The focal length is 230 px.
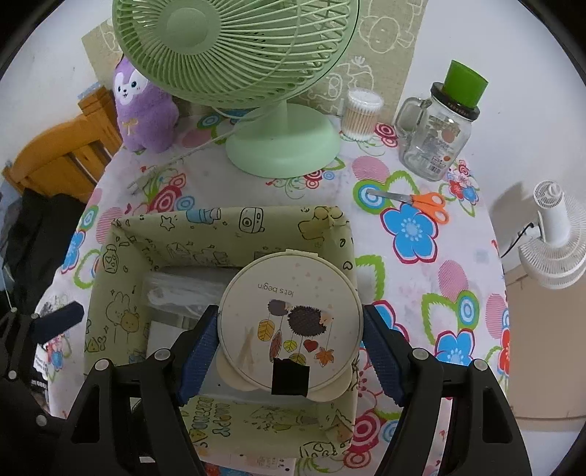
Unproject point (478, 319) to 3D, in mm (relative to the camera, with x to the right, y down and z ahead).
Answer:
(238, 88, 204)

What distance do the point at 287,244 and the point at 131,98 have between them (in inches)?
13.54

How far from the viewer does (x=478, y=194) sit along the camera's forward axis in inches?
11.22

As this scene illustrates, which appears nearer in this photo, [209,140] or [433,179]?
[433,179]

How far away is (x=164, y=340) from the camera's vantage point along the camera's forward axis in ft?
0.56

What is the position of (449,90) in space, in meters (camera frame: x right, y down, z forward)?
(0.192, -0.194, 0.168)

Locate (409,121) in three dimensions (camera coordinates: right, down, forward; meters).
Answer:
(0.174, -0.190, 0.258)

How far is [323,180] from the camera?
284 millimetres

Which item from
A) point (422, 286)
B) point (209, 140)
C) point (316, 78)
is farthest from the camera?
point (209, 140)

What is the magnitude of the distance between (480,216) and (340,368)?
34.9 cm

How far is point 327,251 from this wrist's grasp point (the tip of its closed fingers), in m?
0.06

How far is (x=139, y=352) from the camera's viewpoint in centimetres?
16.5

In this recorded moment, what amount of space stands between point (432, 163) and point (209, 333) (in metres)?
0.33

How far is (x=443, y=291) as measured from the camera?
221mm

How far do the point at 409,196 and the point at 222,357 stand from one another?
0.964 feet

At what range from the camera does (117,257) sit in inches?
5.95

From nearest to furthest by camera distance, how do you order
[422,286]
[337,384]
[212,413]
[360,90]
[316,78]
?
1. [337,384]
2. [212,413]
3. [316,78]
4. [422,286]
5. [360,90]

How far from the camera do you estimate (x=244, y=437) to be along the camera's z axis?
9.7 centimetres

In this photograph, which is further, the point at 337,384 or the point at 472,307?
the point at 472,307

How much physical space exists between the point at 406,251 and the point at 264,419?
0.23 metres

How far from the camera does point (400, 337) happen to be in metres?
0.08

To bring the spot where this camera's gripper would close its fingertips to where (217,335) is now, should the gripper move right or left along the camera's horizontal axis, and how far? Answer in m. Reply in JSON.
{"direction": "left", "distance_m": 0.039}

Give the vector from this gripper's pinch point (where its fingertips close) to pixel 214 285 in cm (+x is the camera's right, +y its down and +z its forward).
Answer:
(-6.4, -0.8, 4.6)

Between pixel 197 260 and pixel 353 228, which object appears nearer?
pixel 197 260

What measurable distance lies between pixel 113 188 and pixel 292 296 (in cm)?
38.6

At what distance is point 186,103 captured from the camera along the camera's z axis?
1.105 feet

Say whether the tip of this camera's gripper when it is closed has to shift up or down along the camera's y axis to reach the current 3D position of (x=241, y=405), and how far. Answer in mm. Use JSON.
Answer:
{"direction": "down", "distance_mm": 92}
